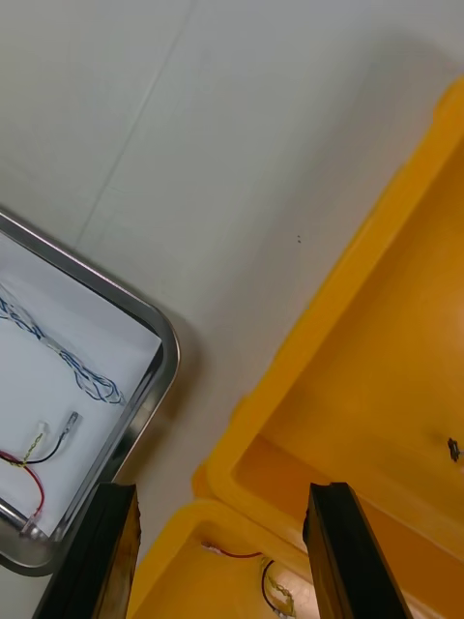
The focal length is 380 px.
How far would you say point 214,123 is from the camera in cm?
25.9

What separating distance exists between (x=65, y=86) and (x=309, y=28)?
0.561ft

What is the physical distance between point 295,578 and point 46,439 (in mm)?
233

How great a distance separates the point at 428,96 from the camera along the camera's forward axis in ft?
0.79

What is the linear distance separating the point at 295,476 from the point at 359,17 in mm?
305

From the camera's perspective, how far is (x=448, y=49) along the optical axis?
0.766 ft

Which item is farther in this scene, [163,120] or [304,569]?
[163,120]

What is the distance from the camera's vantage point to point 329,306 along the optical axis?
20.0cm

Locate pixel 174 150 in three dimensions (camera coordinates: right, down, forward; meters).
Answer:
(-0.034, -0.111, 0.265)

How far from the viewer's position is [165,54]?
255 mm

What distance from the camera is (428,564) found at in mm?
259

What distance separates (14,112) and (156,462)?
0.29 metres

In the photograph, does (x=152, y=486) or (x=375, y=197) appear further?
(x=152, y=486)

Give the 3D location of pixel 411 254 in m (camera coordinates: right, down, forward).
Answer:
(0.126, -0.036, 0.254)

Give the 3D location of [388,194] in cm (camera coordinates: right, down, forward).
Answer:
(8.1, -5.6, 18.6)

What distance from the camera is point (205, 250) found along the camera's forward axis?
0.28m

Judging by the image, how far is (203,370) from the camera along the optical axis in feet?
0.95

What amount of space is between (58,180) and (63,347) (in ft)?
0.42

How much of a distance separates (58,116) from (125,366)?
189 millimetres

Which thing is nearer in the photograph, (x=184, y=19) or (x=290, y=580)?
(x=184, y=19)

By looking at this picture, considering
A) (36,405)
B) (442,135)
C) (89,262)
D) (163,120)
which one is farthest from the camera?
(36,405)

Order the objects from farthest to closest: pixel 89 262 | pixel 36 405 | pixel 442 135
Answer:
pixel 36 405, pixel 89 262, pixel 442 135

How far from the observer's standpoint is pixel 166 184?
270mm
